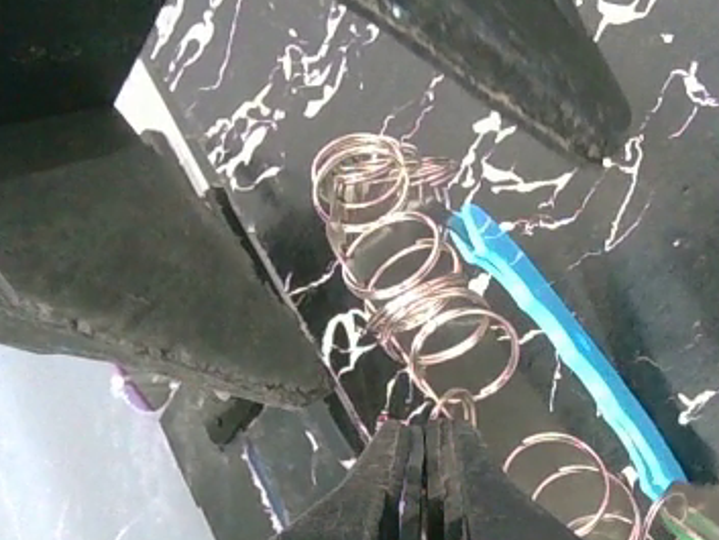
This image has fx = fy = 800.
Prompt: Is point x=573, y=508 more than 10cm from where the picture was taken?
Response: Yes

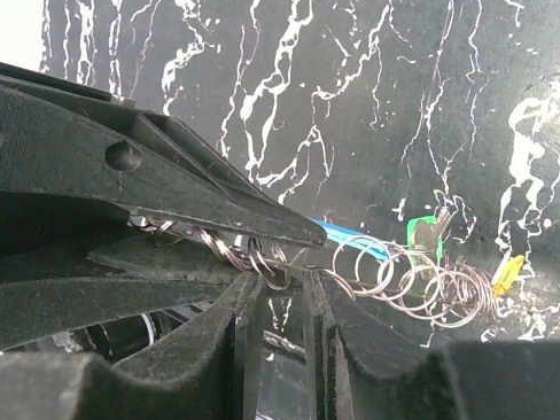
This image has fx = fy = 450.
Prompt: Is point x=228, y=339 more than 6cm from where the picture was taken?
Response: Yes

